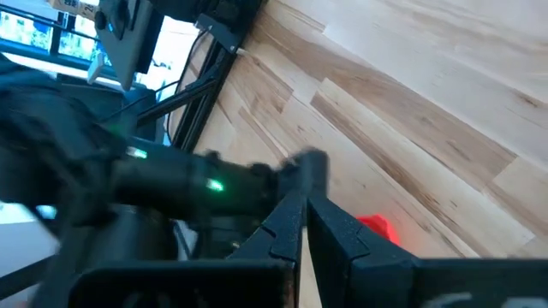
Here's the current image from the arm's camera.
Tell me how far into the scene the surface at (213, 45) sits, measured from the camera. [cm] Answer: about 57.5 centimetres
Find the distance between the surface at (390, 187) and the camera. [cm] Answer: about 31.5 centimetres
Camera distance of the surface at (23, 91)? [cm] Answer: about 16.8 centimetres
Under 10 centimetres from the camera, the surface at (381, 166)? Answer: no
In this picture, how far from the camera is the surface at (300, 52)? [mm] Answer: about 428 millimetres
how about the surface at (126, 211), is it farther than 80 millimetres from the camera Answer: yes
